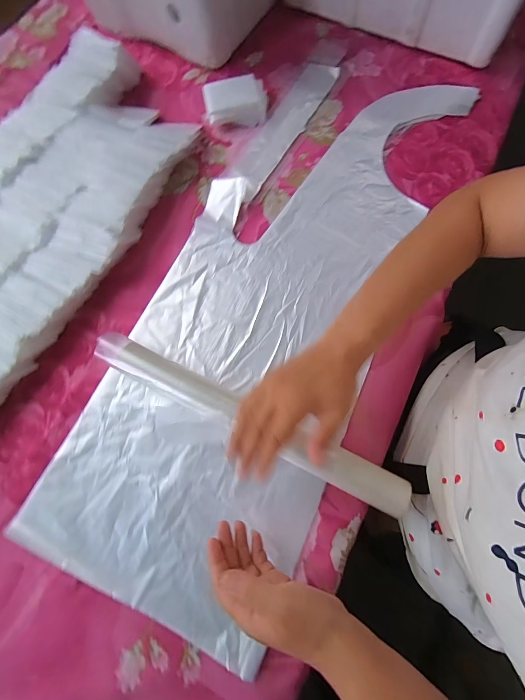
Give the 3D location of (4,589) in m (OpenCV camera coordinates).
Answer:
(-0.275, 0.255, 0.359)

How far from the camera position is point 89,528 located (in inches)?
14.37

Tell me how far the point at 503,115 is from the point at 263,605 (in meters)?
0.729

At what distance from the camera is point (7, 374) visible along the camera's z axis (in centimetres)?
38.6

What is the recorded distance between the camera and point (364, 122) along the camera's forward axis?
460 millimetres

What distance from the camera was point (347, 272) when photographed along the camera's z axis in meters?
0.412

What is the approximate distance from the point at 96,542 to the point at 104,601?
0.057 metres

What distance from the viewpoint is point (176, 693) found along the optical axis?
0.316 meters

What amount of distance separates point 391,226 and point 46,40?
731 mm

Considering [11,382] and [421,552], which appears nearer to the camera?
[421,552]

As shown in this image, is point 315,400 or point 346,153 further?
point 346,153

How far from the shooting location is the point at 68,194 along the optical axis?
431mm

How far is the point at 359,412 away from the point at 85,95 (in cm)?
62.2

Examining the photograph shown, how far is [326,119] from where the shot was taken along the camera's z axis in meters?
0.473

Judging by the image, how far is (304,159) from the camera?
0.460 meters

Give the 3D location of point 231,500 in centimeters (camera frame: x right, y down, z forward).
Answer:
(-3.4, 17.1, 35.9)

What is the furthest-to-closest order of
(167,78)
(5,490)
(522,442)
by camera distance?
(167,78) → (5,490) → (522,442)

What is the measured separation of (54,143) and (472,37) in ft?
2.210

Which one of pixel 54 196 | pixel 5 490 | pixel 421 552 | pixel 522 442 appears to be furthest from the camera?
pixel 54 196

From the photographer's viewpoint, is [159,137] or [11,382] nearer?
[11,382]

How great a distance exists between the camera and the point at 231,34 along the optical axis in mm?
483

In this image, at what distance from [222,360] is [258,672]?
31.9 centimetres

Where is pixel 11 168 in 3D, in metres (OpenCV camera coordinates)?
(-0.353, -0.260, 0.443)
